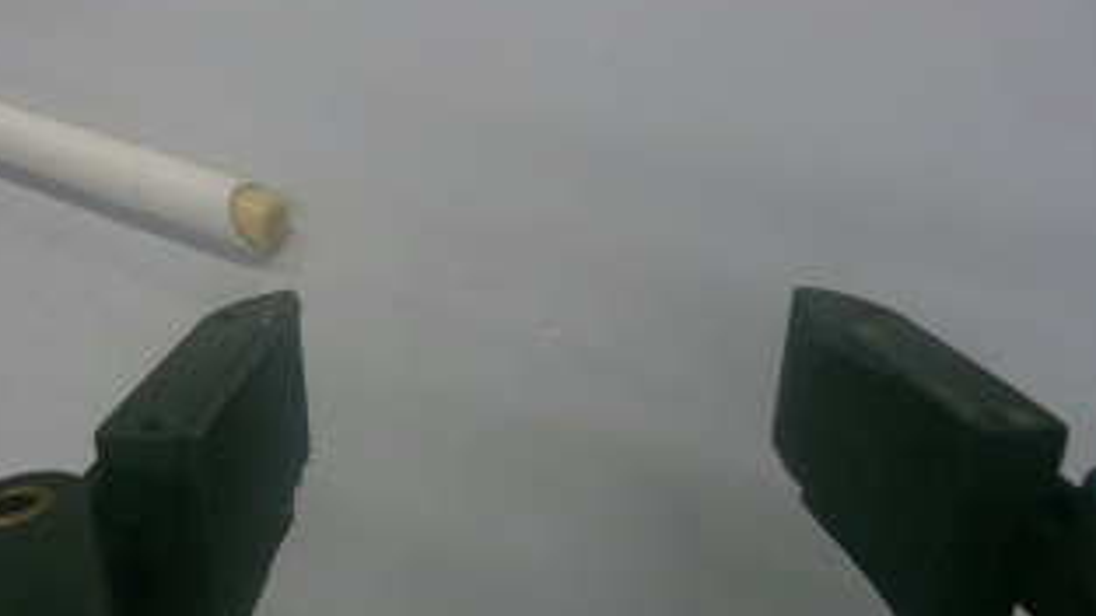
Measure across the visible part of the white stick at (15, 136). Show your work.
Actual size ≈ 1.2 cm
Endpoints: (7, 162), (25, 109)
Size in pixels = √((25 - 7)² + (162 - 109)²) = 56 px
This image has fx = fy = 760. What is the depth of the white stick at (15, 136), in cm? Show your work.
Distance = focal length · actual size / size in pixels = 760 · 1.2 / 56 = 16.3 cm
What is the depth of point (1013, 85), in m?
0.158
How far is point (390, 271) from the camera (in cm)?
14.9
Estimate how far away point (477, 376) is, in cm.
13.9
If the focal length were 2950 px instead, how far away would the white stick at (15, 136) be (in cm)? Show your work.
Distance = focal length · actual size / size in pixels = 2950 · 1.2 / 56 = 63.2 cm
